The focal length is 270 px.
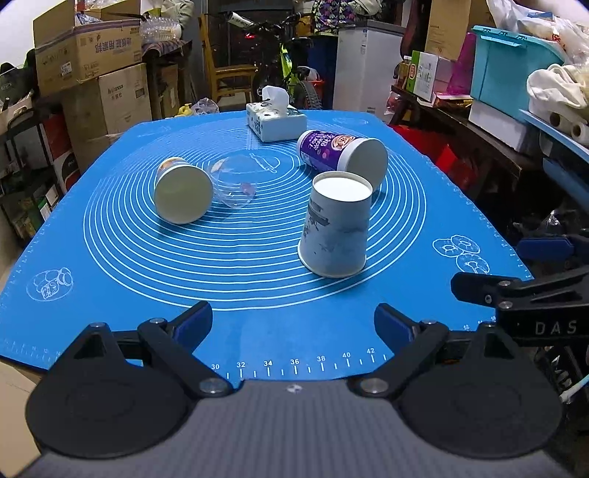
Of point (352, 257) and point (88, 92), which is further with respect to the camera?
point (88, 92)

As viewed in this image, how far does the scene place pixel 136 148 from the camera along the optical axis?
1.595ft

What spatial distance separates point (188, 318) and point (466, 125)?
0.96 meters

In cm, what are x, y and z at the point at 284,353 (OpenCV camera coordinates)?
(-0.8, 8.3, 19.1)

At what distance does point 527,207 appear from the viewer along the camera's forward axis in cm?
62.2

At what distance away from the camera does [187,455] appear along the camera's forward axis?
0.04m

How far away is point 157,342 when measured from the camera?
77 mm

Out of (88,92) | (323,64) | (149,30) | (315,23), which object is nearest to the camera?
(88,92)

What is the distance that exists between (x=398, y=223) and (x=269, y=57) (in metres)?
1.56

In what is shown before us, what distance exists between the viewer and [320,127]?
0.57 meters

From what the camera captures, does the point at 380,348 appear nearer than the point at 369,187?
Yes

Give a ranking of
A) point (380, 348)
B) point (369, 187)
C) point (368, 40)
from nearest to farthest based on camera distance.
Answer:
point (380, 348) < point (369, 187) < point (368, 40)

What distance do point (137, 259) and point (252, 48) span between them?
3193 millimetres

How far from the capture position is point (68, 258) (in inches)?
9.65

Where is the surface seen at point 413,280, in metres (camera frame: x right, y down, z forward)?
(0.114, 0.038, 0.247)

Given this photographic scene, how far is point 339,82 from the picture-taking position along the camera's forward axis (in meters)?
1.76

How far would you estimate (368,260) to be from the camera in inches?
10.48

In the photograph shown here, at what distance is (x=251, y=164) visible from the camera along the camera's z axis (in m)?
0.41

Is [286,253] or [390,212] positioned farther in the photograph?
[390,212]

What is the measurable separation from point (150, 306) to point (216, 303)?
6.1 centimetres

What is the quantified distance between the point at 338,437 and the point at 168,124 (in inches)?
28.42

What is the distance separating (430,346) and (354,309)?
14.8 centimetres

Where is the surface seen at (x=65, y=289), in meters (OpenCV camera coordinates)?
(-0.244, 0.052, 0.212)
